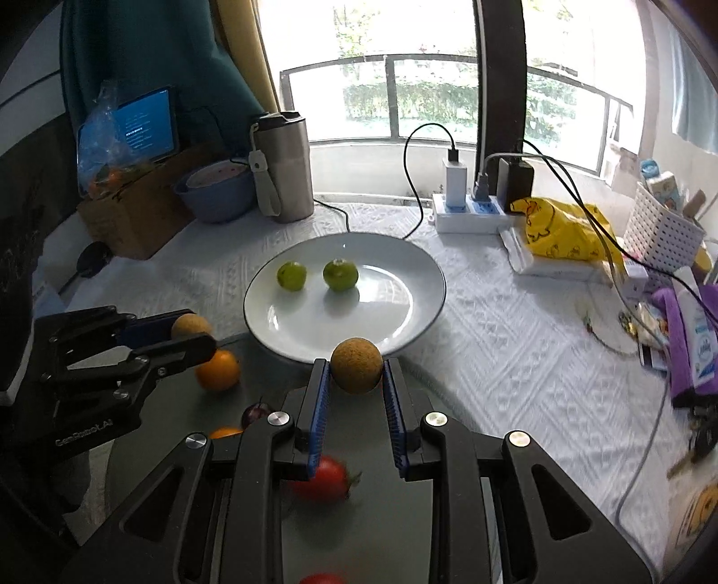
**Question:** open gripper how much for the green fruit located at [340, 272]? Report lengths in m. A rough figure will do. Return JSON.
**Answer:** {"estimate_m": 0.03}

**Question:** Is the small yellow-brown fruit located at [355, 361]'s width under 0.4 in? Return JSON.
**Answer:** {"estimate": false}

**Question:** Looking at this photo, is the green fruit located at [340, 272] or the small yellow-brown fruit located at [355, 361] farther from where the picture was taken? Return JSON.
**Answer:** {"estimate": "green fruit"}

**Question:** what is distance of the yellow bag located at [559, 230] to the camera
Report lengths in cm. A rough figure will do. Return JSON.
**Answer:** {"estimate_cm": 22}

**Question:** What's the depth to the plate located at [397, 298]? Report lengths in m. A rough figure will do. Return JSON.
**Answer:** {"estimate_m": 0.25}

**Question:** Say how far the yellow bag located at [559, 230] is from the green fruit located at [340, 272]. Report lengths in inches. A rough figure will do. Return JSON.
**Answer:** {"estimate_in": 9}

